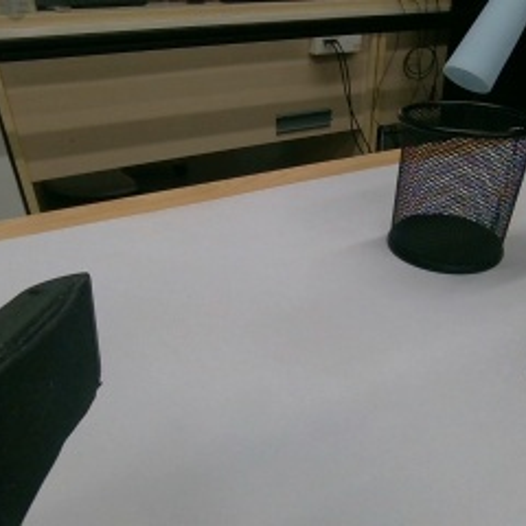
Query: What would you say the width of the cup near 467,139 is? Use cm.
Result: It's about 7.6 cm across.
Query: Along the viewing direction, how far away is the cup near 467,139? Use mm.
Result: Close to 279 mm.
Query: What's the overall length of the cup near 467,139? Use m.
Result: Approximately 0.124 m.
